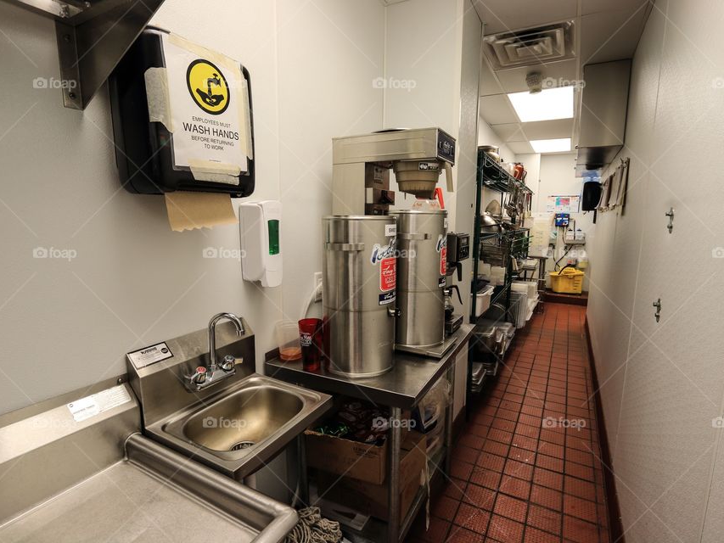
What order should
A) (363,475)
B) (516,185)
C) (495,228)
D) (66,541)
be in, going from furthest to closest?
(516,185)
(495,228)
(363,475)
(66,541)

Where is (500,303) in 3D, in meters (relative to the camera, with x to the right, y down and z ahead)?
(1.43, 0.33, 3.74)

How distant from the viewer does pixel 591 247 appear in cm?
591

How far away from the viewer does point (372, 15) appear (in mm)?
2091

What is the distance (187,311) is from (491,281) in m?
2.70

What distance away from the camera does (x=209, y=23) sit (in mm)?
1228

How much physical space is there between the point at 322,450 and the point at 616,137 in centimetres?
316

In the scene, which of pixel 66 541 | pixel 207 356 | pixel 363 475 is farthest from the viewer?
pixel 363 475

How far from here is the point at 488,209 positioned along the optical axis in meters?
3.39

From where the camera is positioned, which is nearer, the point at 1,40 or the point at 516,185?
the point at 1,40

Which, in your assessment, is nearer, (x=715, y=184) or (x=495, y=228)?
(x=715, y=184)

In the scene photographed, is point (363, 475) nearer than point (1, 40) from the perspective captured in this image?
No

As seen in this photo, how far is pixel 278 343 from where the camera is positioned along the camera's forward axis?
5.35 feet

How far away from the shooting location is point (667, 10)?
65.7 inches

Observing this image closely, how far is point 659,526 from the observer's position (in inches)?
45.6

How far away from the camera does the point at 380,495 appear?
5.13 feet

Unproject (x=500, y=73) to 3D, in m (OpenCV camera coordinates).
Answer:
(1.21, -1.73, 3.17)

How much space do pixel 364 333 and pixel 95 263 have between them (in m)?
0.86

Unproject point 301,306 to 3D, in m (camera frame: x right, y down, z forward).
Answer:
(-0.28, 0.17, 1.76)

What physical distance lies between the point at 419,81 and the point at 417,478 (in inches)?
84.7

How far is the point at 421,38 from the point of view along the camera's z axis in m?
2.12

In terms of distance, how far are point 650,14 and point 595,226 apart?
381 centimetres

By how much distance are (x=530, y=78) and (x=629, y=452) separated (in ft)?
9.90
